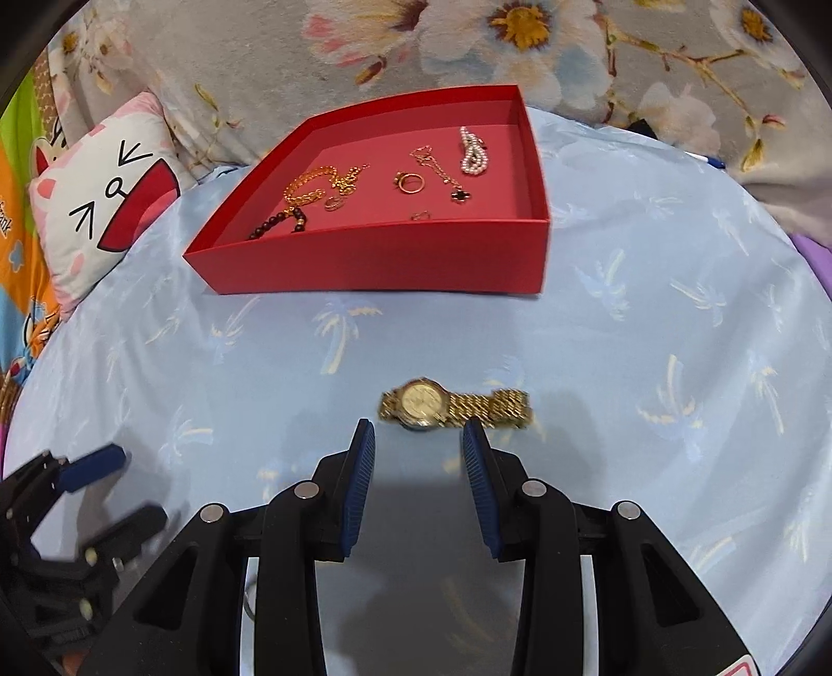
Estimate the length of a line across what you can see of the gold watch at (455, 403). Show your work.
Real size ≈ 6.5 cm
Opposite edges: (379, 403), (528, 403)
Size in the image = 528 - 379 = 149 px
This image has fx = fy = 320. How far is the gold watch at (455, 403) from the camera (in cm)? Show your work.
Distance from the camera = focal length * real size / size in the image = 320 * 6.5 / 149 = 14.0 cm
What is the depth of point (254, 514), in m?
0.072
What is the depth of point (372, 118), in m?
0.291
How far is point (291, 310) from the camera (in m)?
0.193
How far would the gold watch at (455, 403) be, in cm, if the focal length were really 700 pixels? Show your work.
Distance from the camera = focal length * real size / size in the image = 700 * 6.5 / 149 = 30.5 cm
